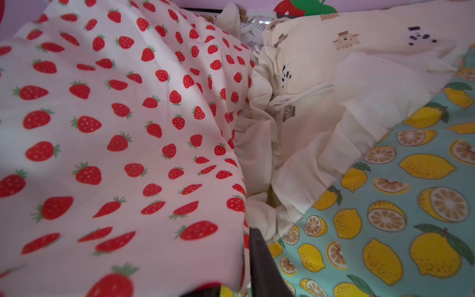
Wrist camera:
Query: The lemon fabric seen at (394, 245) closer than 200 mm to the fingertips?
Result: Yep
